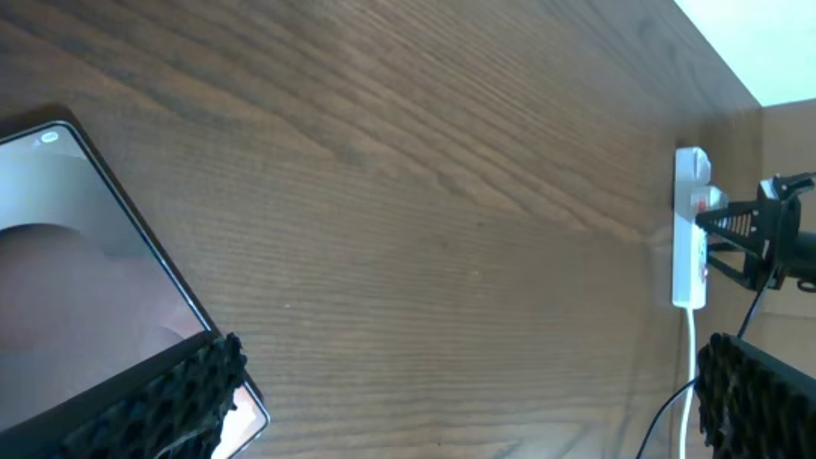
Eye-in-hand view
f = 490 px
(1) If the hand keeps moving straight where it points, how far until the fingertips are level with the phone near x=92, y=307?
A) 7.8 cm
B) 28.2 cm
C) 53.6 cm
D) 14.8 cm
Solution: A) 7.8 cm
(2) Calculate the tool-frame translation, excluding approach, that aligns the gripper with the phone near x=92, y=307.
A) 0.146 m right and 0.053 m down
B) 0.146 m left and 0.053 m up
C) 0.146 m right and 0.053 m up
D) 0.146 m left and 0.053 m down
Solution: D) 0.146 m left and 0.053 m down
